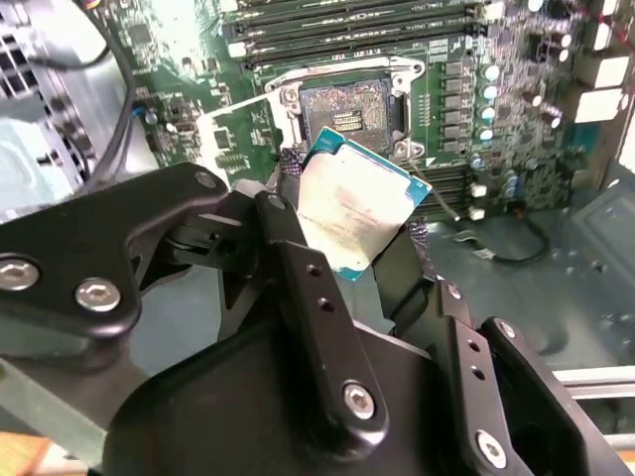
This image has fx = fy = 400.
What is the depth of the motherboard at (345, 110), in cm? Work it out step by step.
True size ≈ 30.3 cm
Endpoints: (139, 110), (619, 110)
Size in the image = 619 - 139 = 480 px
Depth = focal length · true size / size in the image = 400 · 30.3 / 480 = 25.2 cm
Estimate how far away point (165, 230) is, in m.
0.089
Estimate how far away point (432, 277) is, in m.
0.127
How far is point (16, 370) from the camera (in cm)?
5.6
